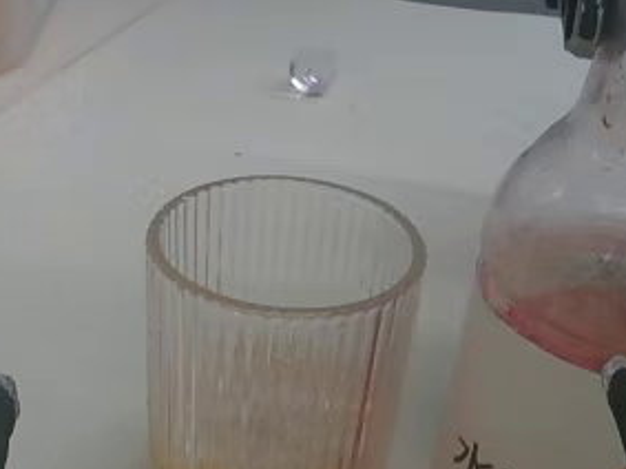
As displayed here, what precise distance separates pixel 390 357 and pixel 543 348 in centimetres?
5.2

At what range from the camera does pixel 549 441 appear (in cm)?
17.3

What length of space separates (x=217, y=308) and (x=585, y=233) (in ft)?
0.259

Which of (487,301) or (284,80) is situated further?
(284,80)

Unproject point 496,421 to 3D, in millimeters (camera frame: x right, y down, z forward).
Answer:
(38, 39, 181)

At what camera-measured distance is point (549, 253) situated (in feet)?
0.548

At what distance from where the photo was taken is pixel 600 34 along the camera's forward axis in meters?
0.163

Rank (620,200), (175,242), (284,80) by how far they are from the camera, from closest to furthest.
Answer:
(620,200), (175,242), (284,80)

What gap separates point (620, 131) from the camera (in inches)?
6.49

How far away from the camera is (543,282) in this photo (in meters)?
0.169

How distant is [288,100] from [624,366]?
18.39 inches

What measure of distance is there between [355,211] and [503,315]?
0.072 metres

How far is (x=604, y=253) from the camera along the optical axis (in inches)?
6.33

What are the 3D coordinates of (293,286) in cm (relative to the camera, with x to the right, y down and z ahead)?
(-0.6, 1.5, 25.2)

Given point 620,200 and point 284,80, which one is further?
point 284,80

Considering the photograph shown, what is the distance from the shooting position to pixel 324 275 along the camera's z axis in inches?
9.73

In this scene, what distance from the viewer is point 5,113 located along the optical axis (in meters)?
0.512
